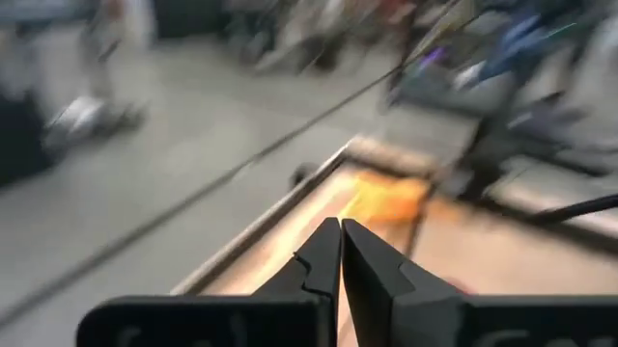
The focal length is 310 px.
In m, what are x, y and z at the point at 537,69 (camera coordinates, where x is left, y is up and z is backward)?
(-0.483, 0.228, -0.661)

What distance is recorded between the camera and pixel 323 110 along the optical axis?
290.7 cm

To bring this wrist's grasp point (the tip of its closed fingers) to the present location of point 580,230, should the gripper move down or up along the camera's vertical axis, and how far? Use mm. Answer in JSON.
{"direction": "down", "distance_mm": 76}

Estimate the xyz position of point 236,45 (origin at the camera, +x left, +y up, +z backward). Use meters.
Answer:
(1.052, 1.819, -4.332)

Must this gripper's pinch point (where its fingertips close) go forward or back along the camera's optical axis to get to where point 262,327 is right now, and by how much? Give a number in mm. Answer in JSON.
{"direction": "back", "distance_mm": 74}

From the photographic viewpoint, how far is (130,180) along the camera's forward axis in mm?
2071

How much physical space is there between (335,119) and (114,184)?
5.898ft

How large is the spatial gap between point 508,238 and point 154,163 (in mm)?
2246

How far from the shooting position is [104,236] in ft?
5.580

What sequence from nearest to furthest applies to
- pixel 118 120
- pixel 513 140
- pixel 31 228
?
pixel 513 140 → pixel 31 228 → pixel 118 120

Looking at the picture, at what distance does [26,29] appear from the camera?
5.956 feet

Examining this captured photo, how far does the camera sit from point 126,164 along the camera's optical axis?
2.201 meters

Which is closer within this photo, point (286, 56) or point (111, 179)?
point (111, 179)

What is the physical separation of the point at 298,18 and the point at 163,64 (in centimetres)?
176.1

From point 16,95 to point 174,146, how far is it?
92.0cm

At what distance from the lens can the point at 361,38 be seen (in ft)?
13.699

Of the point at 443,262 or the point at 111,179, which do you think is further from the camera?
the point at 111,179

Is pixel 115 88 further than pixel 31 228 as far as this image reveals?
Yes

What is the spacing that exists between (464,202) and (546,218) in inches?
5.47

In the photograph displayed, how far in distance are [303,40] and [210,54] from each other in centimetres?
123.7

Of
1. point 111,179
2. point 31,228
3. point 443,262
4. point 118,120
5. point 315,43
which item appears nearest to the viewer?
point 443,262

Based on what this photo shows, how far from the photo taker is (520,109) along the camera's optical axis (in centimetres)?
64.0

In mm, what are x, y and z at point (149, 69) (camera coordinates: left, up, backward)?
(1883, 1235, -3594)

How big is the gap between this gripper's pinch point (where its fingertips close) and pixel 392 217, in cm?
48.4

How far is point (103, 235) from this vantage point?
1.707 metres

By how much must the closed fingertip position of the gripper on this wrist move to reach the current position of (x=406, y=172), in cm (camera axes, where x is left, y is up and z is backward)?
(-19.4, 2.8, -56.8)

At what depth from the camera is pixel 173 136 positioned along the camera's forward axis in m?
2.506
